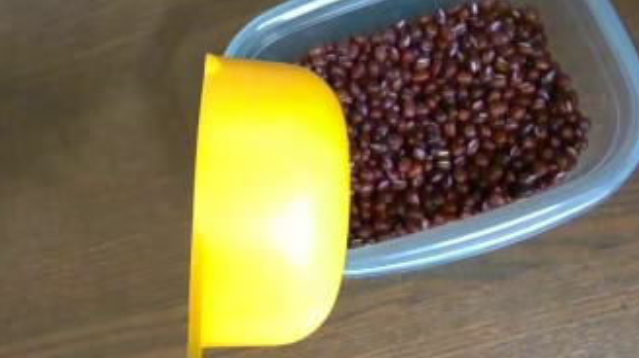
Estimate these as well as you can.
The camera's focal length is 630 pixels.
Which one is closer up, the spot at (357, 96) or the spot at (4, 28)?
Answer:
The spot at (357, 96)
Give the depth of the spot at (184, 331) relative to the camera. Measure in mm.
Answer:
309 mm
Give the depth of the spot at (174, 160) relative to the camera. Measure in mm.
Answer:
328 mm
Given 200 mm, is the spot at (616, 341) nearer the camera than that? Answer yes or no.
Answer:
No
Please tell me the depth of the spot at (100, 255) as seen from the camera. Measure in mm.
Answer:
316 mm
